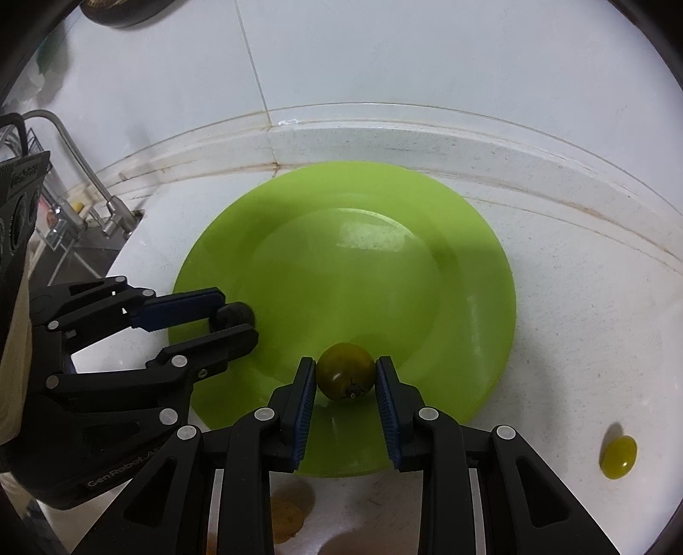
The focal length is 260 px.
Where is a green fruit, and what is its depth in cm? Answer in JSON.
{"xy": [345, 370], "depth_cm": 10.8}
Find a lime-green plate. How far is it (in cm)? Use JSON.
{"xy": [375, 257], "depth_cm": 16.7}
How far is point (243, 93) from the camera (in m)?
0.186
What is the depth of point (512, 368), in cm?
12.5
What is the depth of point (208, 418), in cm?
11.3
